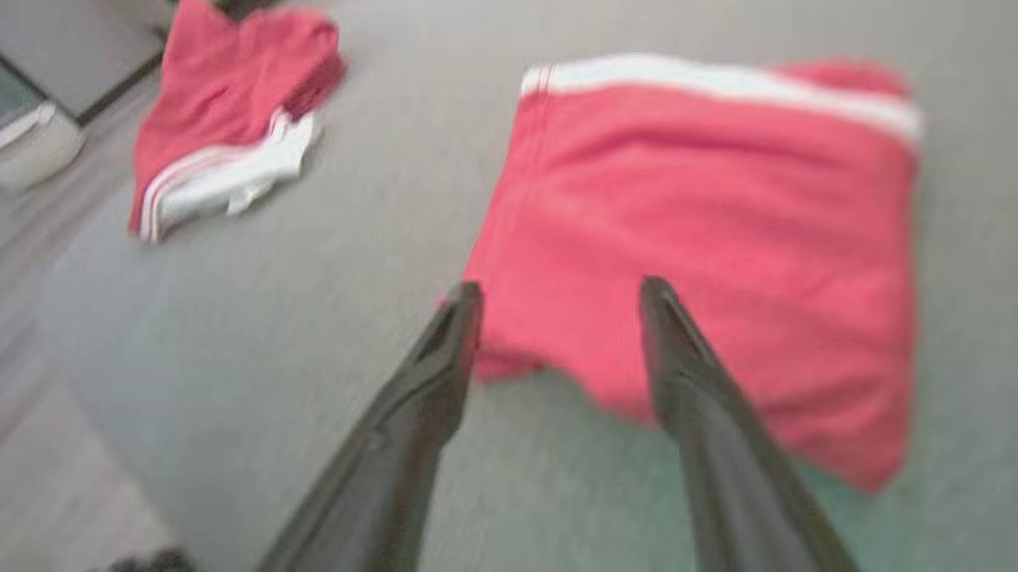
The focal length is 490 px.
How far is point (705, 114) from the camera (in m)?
0.188
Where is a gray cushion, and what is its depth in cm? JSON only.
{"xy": [231, 334], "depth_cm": 27.9}
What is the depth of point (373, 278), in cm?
25.8
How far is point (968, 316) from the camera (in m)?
0.157
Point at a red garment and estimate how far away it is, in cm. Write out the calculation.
Pixel: (713, 176)
Edge pixels: (473, 254), (912, 280)
Span in pixels = √((912 − 473)² + (280 − 254)²) = 440 px
Physical span ≈ 15.9 cm
Distance from the camera = focal length × physical span ÷ span in pixels = 490 × 15.9 ÷ 440 = 17.7 cm
